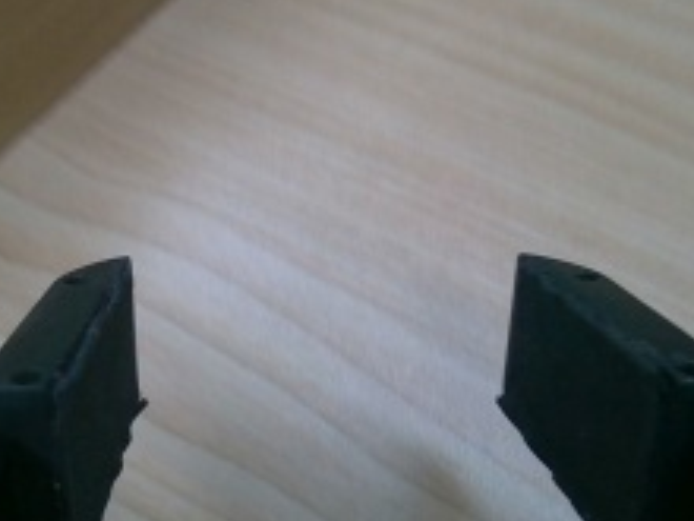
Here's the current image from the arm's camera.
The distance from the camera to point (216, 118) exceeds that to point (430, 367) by 30 mm.
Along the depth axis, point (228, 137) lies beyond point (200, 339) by 28 mm.
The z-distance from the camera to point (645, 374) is 73 mm.
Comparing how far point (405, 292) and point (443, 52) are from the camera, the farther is point (443, 52).
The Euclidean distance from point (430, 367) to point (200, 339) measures 45 mm.
